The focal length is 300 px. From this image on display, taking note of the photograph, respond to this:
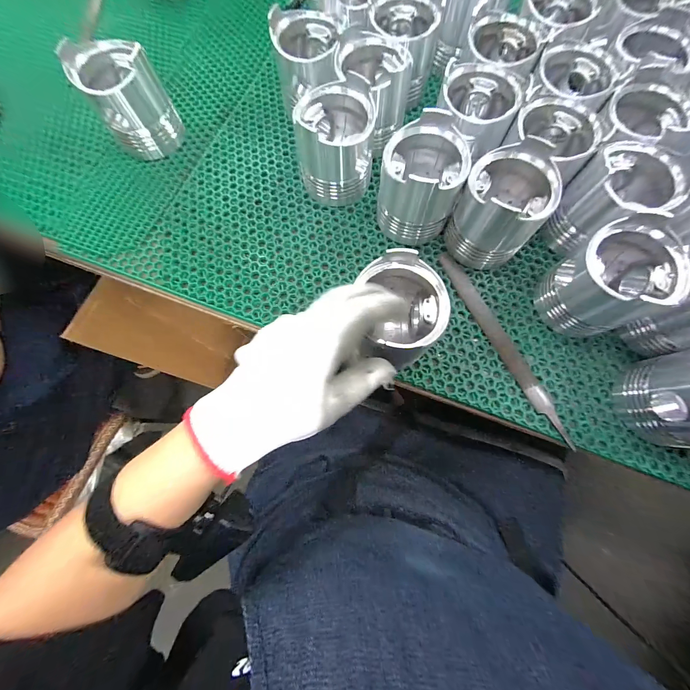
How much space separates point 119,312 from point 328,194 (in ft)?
1.403

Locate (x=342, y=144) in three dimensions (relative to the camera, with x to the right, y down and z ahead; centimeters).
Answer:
(-0.2, -21.1, 31.3)

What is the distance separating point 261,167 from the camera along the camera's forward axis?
389 mm

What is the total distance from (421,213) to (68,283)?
1.892 ft

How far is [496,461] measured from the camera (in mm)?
435

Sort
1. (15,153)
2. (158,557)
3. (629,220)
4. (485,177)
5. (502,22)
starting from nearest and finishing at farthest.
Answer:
(158,557) < (629,220) < (485,177) < (502,22) < (15,153)

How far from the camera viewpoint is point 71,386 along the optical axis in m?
0.505

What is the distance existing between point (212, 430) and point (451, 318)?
0.265 metres

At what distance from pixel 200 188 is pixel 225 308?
17.1 centimetres

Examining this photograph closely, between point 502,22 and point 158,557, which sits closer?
point 158,557

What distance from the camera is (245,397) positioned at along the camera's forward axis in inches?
7.92

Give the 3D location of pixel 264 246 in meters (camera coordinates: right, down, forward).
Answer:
(-0.097, -0.119, 0.359)

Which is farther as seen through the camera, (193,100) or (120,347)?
(120,347)

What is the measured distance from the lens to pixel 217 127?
0.409 meters

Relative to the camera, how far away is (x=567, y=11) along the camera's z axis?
36.5 centimetres

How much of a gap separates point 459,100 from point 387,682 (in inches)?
19.40

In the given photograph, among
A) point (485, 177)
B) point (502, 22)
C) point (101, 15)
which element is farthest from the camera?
point (101, 15)

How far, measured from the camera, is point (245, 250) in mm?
358

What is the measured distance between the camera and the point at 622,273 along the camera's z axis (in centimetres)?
29.6

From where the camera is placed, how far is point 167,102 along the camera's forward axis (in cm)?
36.5

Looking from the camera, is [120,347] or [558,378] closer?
[558,378]

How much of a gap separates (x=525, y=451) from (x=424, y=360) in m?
0.250

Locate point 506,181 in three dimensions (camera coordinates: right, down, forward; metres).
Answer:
(0.173, -0.175, 0.319)
